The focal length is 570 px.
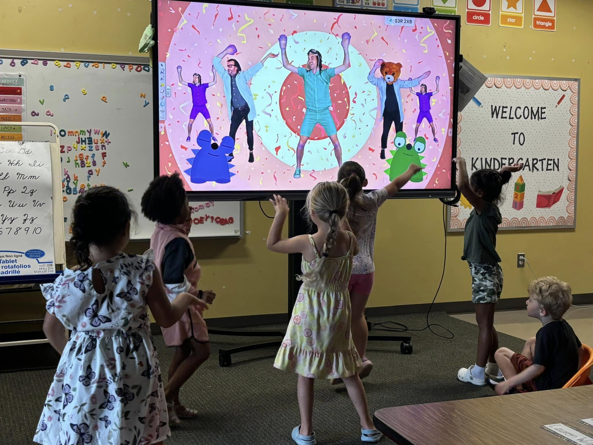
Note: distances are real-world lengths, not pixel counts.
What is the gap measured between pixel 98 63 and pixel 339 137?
1616mm

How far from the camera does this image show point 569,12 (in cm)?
472

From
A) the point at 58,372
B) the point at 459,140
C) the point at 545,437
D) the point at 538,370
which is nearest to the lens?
the point at 545,437

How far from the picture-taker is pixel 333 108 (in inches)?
126

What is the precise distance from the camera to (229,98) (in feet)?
9.95

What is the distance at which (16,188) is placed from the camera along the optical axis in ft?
10.2

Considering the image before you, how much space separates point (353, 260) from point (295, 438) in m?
0.80

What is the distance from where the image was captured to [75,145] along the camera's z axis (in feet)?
11.7

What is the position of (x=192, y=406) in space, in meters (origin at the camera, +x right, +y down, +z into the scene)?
(-0.48, 0.84, 2.62)

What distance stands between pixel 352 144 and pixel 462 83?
84cm

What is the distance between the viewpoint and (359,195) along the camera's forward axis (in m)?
2.73

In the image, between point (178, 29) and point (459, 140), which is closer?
point (178, 29)

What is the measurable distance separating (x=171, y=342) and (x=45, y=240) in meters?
1.27

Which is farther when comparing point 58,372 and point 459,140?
point 459,140

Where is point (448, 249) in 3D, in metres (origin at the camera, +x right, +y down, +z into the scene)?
(1.21, 0.21, 4.55)

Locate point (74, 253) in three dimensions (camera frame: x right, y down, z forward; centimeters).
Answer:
(-59, 8, 152)

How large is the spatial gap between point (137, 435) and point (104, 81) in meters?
2.66

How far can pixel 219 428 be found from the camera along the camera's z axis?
94.0 inches

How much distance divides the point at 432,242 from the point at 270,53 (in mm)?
2163

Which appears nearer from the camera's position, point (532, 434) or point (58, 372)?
point (532, 434)

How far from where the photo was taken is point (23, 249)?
122 inches

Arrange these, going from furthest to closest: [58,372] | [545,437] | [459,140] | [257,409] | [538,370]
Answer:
[459,140], [257,409], [538,370], [58,372], [545,437]

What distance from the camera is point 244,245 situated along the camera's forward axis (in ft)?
13.2
